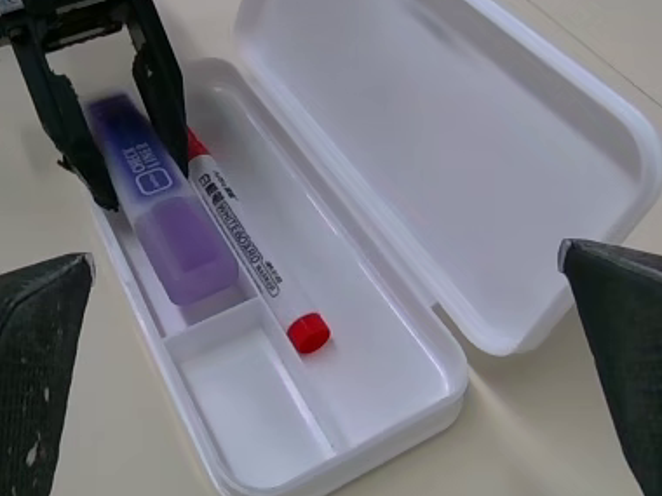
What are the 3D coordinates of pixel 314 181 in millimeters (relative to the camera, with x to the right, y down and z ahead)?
(-7, -27, 283)

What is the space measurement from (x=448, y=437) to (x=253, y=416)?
0.203 ft

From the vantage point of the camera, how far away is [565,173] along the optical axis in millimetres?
199

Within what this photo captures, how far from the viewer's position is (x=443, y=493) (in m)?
0.215

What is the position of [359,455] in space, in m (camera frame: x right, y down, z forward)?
(0.008, 0.062, 0.213)

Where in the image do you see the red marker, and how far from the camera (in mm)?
(248, 246), 249 mm

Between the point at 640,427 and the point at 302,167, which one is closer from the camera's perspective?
the point at 640,427

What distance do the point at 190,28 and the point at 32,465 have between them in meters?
0.312

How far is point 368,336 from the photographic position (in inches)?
9.55

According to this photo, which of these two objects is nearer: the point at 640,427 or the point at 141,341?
the point at 640,427

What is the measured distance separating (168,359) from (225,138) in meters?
0.113

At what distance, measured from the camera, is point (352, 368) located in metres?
0.235

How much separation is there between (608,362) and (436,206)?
0.154m

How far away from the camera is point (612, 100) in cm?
18.2

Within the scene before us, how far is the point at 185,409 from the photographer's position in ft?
0.719

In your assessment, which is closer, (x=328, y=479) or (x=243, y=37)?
(x=328, y=479)

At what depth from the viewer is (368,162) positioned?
0.894ft

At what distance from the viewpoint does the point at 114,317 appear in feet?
0.796
